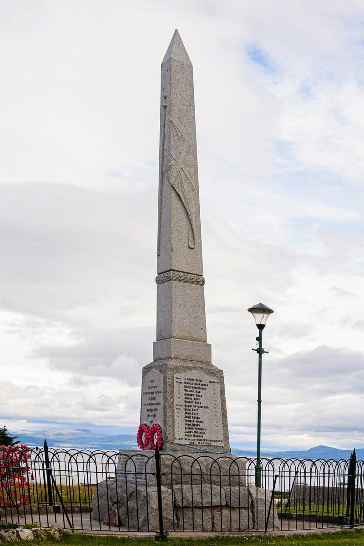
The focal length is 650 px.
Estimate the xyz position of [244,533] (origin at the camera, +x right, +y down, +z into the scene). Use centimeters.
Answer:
(99, 414, 1033)

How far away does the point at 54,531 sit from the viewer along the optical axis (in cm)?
962

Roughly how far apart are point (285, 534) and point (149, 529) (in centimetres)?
228

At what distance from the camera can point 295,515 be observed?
13.7 m

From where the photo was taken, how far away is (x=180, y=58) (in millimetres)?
13453

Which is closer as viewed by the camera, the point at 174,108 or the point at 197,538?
the point at 197,538

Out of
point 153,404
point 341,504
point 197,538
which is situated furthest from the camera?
point 341,504

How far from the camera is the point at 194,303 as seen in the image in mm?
12398

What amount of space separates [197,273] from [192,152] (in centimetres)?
252

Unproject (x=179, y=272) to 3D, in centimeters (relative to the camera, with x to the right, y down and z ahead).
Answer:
(-4, 0, 1236)

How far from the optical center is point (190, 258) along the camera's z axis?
41.3 feet

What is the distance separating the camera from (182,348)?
12.0 m

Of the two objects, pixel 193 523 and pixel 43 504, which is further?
pixel 43 504

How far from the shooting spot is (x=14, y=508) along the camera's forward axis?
519 inches

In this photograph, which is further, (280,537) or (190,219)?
(190,219)

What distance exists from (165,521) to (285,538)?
6.39ft

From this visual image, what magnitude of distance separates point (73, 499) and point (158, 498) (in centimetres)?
634

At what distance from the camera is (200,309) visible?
12.5 metres

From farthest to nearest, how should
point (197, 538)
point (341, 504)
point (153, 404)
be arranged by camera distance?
point (341, 504)
point (153, 404)
point (197, 538)

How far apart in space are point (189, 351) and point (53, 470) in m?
3.24

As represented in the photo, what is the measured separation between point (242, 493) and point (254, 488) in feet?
1.46

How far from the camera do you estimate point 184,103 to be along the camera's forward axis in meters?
13.2

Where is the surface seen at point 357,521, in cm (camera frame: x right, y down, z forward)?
(333, 471, 1232)
